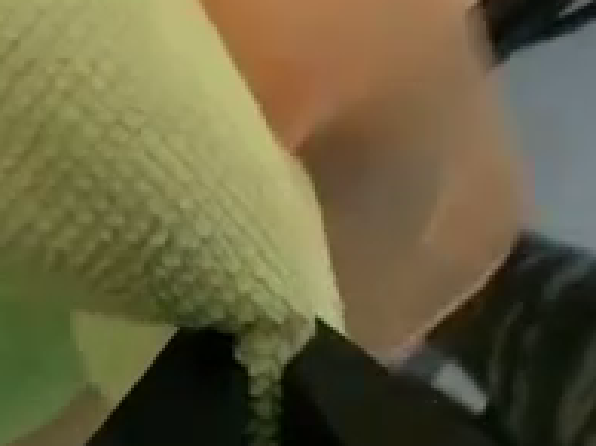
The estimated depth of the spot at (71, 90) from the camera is 9.0cm.
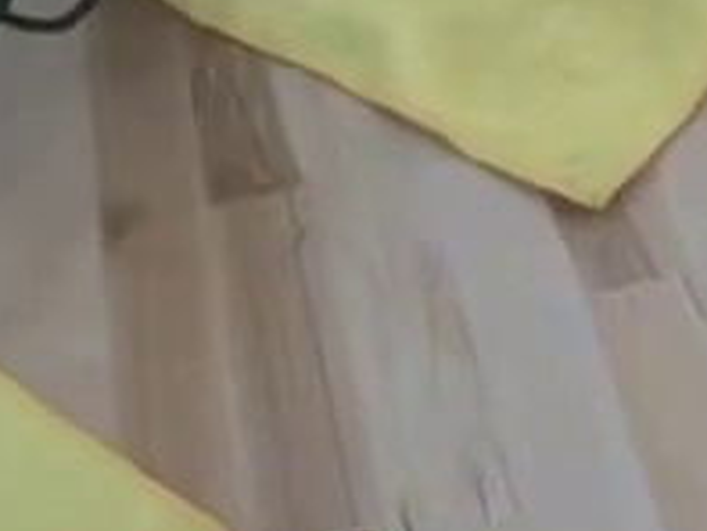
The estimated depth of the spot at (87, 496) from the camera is 40.9cm.
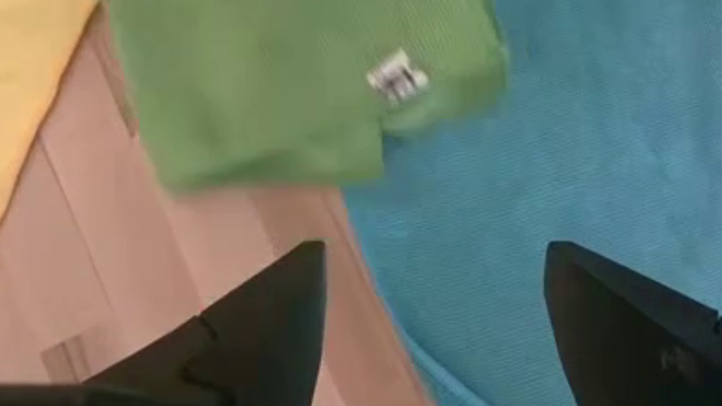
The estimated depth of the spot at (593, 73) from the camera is 29.2cm.
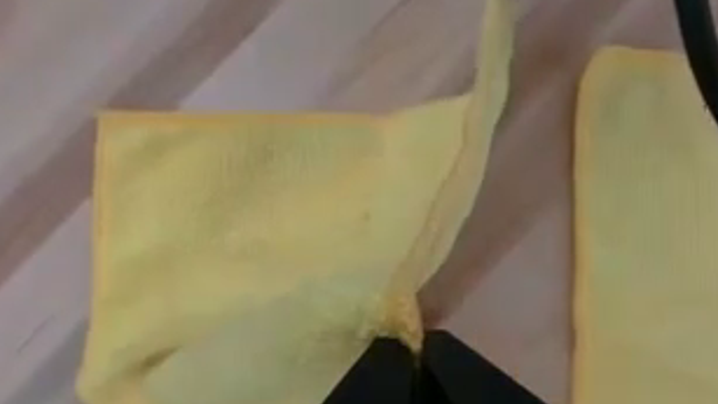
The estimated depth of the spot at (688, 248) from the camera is 39.2cm.
